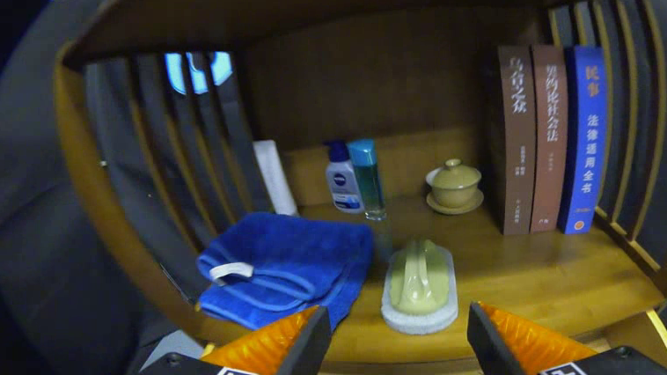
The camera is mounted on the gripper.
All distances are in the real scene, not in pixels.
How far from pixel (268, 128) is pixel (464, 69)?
350 mm
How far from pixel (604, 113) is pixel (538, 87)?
86 mm
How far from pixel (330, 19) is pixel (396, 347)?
497 mm
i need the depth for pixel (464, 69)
380 mm
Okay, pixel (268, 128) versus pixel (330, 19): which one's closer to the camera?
pixel (330, 19)
